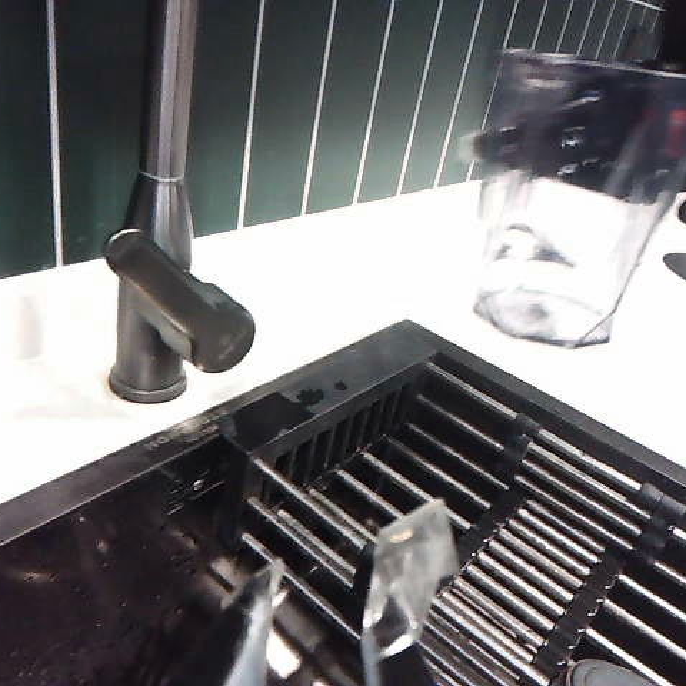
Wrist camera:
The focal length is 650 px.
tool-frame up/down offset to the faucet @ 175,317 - down 6 centimetres
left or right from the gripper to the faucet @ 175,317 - left
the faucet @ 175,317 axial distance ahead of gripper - 22 centimetres
